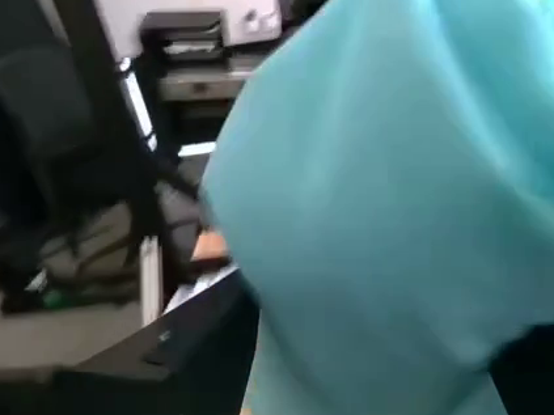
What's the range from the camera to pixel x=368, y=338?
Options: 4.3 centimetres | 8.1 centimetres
8.1 centimetres
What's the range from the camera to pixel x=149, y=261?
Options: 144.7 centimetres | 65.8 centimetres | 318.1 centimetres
65.8 centimetres
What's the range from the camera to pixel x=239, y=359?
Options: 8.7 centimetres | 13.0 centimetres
8.7 centimetres
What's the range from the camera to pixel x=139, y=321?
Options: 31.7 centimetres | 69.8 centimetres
69.8 centimetres
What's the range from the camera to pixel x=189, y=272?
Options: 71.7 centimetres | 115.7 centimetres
71.7 centimetres
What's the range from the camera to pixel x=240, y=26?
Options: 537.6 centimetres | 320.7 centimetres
320.7 centimetres
